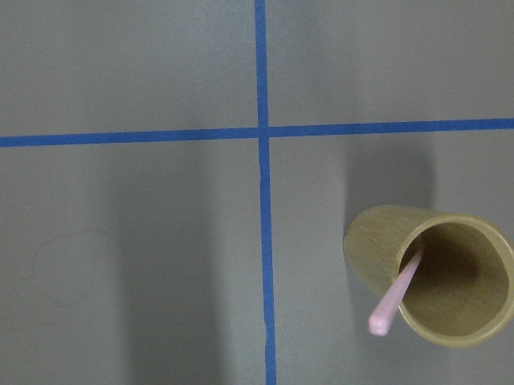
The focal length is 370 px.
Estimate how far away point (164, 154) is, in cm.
35.5
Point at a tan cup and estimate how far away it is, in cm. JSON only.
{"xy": [458, 304], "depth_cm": 26.7}
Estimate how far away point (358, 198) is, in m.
0.352
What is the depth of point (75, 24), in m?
0.354
